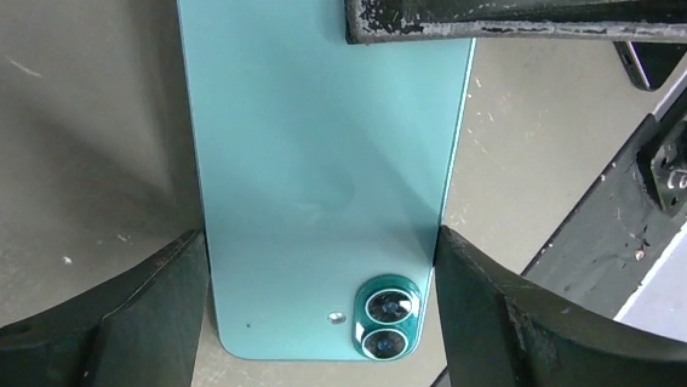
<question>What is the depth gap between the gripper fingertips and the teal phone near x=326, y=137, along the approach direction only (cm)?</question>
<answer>0.9 centimeters</answer>
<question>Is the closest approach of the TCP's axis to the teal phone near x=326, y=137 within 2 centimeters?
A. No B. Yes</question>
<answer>A.</answer>
